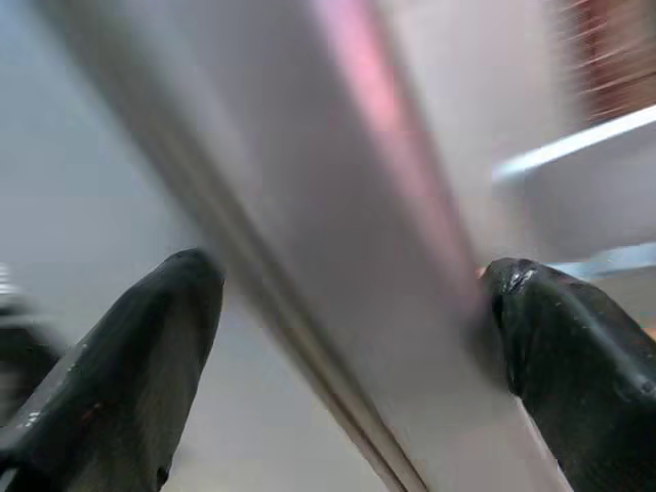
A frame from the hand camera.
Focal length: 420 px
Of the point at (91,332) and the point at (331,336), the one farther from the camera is the point at (331,336).
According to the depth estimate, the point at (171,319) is 7cm from the camera.
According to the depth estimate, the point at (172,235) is 9cm from the camera.
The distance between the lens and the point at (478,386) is 8cm.
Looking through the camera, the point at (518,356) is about 9cm away.
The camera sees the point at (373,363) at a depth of 9cm.
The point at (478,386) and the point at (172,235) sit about 7cm from each other.
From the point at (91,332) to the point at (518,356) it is 8cm.
